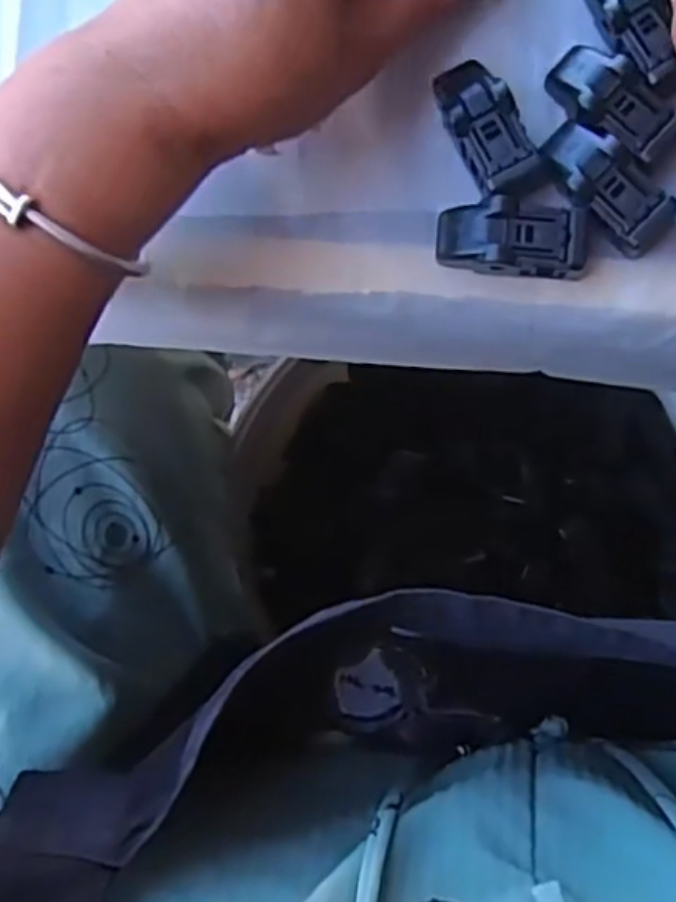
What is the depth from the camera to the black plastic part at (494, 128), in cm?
30.7
